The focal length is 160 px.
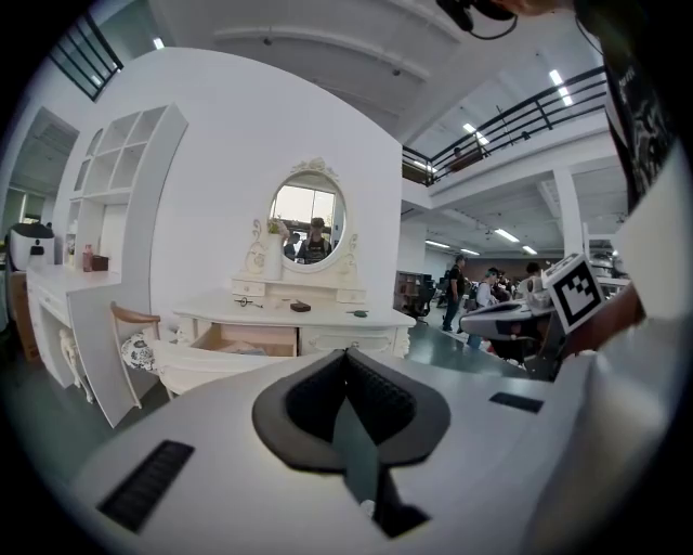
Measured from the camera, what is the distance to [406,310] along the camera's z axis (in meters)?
3.75

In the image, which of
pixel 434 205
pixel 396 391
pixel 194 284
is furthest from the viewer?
pixel 434 205

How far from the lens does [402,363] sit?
0.09 meters

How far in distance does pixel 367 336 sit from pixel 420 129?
4.26 metres

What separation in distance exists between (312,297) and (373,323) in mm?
419

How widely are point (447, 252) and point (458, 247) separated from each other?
0.37m

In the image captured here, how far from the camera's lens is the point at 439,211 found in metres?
3.12

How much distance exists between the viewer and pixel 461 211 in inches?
124.98

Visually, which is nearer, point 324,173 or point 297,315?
point 297,315

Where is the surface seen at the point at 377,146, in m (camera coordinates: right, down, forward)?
(0.241, -0.938, 1.014)

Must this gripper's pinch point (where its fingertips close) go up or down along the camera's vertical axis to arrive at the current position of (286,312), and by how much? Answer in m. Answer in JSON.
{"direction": "down", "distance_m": 0.092}

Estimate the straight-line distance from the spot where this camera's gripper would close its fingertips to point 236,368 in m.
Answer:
0.35

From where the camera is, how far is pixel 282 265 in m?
0.87

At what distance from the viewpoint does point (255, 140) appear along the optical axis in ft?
2.53

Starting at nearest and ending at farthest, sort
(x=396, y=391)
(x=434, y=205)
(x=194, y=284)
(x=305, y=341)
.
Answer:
(x=396, y=391) → (x=305, y=341) → (x=194, y=284) → (x=434, y=205)

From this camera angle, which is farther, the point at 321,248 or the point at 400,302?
the point at 400,302

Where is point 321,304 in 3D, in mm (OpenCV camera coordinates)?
(-117, 149, 797)

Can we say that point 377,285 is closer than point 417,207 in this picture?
Yes

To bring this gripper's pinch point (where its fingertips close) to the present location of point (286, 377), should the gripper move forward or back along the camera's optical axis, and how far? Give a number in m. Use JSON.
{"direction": "back", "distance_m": 0.039}

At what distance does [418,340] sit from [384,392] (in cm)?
253.0

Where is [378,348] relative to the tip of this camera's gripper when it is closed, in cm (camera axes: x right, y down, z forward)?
(12.9, 24.8, 51.1)

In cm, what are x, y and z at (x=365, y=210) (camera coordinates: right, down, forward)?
(13.4, -40.8, 100.8)

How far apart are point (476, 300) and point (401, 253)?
2278 mm

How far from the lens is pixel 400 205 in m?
1.12

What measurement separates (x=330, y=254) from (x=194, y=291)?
858 millimetres

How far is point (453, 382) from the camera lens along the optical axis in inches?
2.42

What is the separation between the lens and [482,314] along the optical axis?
174mm
